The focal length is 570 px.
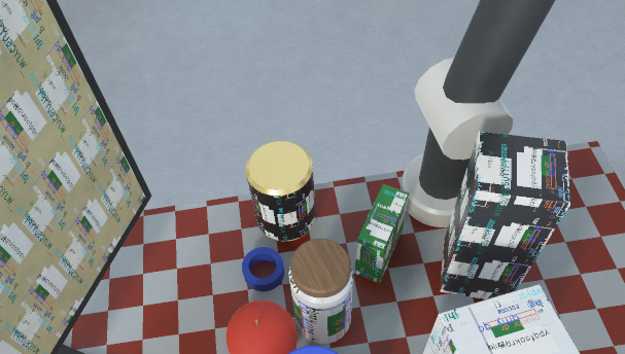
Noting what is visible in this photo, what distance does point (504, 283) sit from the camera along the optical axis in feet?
1.993

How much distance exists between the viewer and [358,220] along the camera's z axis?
0.710 metres

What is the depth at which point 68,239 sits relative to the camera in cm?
49.4

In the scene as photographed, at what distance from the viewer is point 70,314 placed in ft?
1.729

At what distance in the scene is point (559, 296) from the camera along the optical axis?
64.6 centimetres

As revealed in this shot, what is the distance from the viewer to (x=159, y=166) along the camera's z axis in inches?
61.54

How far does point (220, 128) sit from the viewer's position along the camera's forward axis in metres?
1.633

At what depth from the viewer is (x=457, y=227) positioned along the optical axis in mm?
575

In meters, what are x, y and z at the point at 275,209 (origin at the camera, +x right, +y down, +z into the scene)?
(-0.041, 0.036, 0.632)

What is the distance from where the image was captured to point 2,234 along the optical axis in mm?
413
